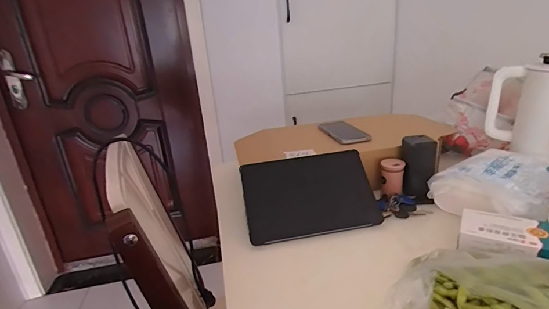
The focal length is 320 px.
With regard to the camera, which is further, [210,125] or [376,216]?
[210,125]

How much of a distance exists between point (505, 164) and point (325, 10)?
3.902ft

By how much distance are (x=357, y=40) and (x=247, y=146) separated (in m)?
1.14

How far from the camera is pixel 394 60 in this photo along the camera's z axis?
1707 mm

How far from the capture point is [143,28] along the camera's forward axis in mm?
1748

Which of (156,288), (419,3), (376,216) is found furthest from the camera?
(419,3)

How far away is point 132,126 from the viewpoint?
175.8 centimetres

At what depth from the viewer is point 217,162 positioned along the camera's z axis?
64.05 inches

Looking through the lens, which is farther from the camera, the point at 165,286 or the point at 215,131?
the point at 215,131

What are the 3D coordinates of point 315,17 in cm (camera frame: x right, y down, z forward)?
(19.8, -66.4, 157.0)

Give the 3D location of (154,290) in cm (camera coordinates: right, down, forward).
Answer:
(-16.5, 18.8, 44.8)

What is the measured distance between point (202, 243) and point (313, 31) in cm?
131.5

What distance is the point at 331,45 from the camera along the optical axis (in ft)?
5.52

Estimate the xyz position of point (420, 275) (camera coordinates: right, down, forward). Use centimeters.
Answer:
(19.9, 16.5, 44.2)

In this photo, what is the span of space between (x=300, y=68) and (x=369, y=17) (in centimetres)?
43.7

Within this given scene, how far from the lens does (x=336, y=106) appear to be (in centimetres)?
159.3

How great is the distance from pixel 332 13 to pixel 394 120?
972mm

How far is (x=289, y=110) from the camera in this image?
5.222ft

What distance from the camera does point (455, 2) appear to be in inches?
59.71

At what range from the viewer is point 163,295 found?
1.491 ft

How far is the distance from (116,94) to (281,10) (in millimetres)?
892

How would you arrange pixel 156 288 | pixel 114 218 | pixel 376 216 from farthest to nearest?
1. pixel 376 216
2. pixel 156 288
3. pixel 114 218

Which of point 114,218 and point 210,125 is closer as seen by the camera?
point 114,218
